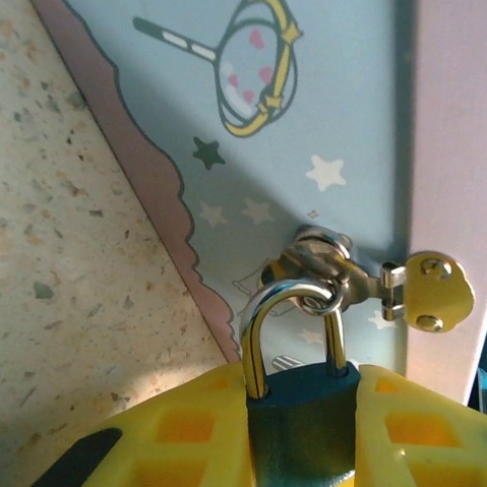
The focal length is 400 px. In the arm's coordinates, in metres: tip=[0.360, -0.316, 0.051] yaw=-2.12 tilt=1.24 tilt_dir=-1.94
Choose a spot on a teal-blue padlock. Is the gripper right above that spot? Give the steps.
Teal-blue padlock: at (303, 406)
Going straight down, the gripper lands at: (169, 355)
Error right in the picture ≈ -0.015 m (as if seen from straight overhead; perspective puts the point's pixel right of the landing spot)
Error up in the picture ≈ 0.007 m (as if seen from straight overhead; perspective puts the point's pixel below the landing spot)
Picture right, in the arm's axes = (cos(yaw), sin(yaw)) = (cos(-2.12), sin(-2.12)) = (-0.522, -0.853)
Picture up, in the arm's axes = (-sin(yaw), cos(yaw)) = (0.853, -0.522)
Move = error right × picture right + error up × picture up = -0.015 × (-0.522, -0.853) + 0.007 × (0.853, -0.522) = (0.014, 0.009) m
Goal = tip + move = (0.360, -0.316) + (0.014, 0.009) = (0.374, -0.307) m
Length of the move = √(0.014² + 0.009²) = 0.017 m
Lined up (within 0.02 m)? 0.017 < 0.02, so yes
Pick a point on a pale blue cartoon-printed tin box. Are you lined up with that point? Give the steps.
Pale blue cartoon-printed tin box: at (262, 98)
Going straight down, the gripper lands at: (169, 355)
Error right in the picture ≈ -0.018 m (as if seen from straight overhead; perspective puts the point's pixel right of the landing spot)
Error up in the picture ≈ 0.063 m
Picture right, in the arm's axes = (cos(yaw), sin(yaw)) = (cos(-2.12), sin(-2.12)) = (-0.522, -0.853)
Picture up, in the arm's axes = (-sin(yaw), cos(yaw)) = (0.853, -0.522)
Move = error right × picture right + error up × picture up = -0.018 × (-0.522, -0.853) + 0.063 × (0.853, -0.522) = (0.063, -0.018) m
Goal = tip + move = (0.360, -0.316) + (0.063, -0.018) = (0.423, -0.334) m
Length of the move = √(0.063² + (-0.018)²) = 0.066 m
Lined up (within 0.02 m)? 0.066 ≥ 0.02, so no
